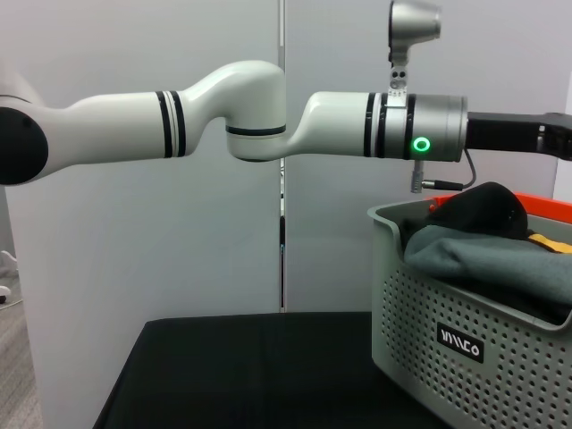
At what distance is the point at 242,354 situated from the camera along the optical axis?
2.214 feet

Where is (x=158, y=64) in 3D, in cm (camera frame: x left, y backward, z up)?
(16.8, -68.7, 19.1)

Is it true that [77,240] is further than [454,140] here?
Yes

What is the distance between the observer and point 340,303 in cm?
79.4

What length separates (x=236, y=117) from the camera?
477 mm

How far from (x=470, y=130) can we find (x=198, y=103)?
0.23 meters

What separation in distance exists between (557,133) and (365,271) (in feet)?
1.26

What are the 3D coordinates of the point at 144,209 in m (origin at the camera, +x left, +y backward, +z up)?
(0.201, -0.740, 0.009)

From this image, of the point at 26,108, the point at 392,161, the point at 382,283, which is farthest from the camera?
the point at 392,161

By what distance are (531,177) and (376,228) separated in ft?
1.03

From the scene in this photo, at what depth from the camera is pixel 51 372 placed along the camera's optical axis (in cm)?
80.3

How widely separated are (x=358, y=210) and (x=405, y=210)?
5.33 inches

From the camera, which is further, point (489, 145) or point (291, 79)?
point (291, 79)

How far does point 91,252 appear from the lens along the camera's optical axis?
75.3 centimetres

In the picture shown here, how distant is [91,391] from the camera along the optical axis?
0.81 meters

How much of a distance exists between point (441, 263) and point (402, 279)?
7.8 centimetres

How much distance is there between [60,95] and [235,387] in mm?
422

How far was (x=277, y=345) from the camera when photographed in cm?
69.8

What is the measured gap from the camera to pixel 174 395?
58.7cm

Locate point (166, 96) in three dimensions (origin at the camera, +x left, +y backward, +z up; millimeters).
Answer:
(103, -448, 98)

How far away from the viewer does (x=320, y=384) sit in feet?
2.03

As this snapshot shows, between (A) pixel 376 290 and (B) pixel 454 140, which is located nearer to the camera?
(B) pixel 454 140

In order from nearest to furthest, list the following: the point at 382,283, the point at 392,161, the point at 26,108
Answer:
1. the point at 26,108
2. the point at 382,283
3. the point at 392,161
